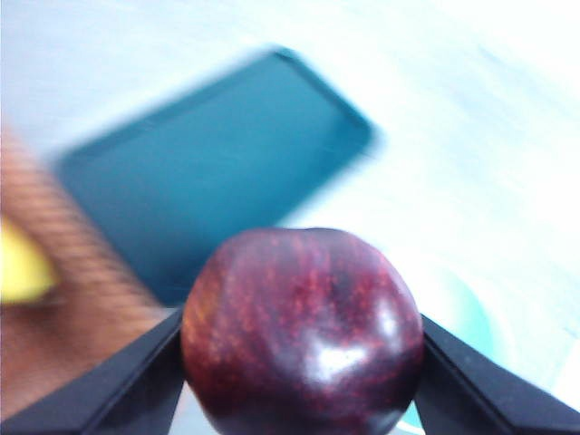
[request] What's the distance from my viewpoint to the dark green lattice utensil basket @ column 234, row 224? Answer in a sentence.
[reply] I can't tell, because I don't see any dark green lattice utensil basket.
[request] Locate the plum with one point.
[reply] column 304, row 332
